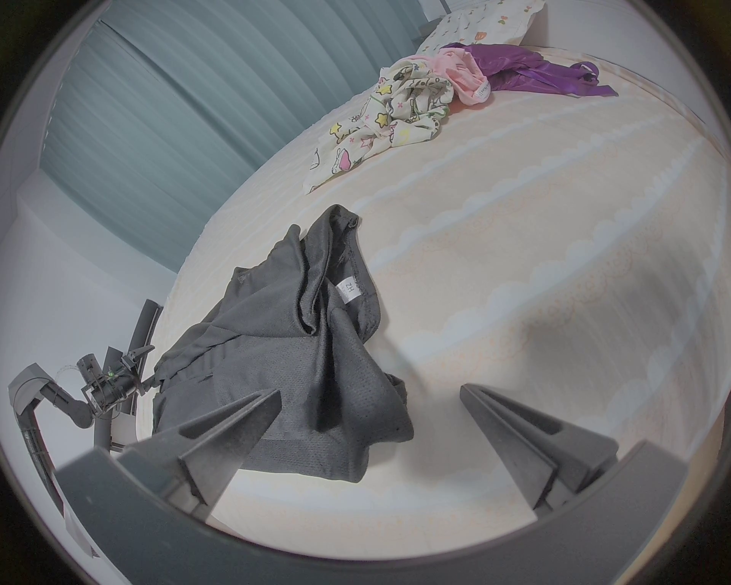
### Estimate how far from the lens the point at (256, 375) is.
15.0 cm.

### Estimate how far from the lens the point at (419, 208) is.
15.6 cm.

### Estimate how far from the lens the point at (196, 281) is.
48.2 cm.

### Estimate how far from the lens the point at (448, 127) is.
19.8 cm.

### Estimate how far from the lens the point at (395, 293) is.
13.2 cm.

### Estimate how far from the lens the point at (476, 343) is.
9.3 cm.

